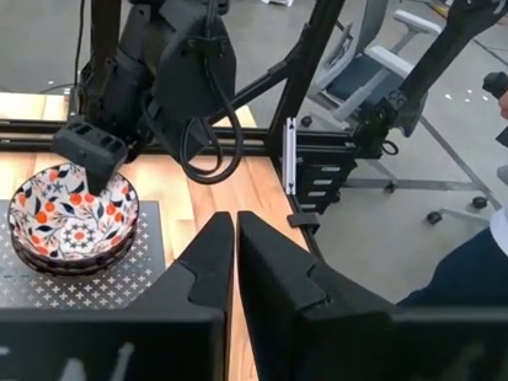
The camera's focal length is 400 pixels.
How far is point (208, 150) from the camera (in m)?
0.843
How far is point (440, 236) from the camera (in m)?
2.060
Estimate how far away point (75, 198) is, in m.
0.431
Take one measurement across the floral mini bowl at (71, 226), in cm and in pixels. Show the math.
Physical span: about 12.1 cm
Edge pixels: (9, 206), (133, 233)
Apparent span = sqrt((133 - 9)^2 + (233 - 206)^2) = 127 px
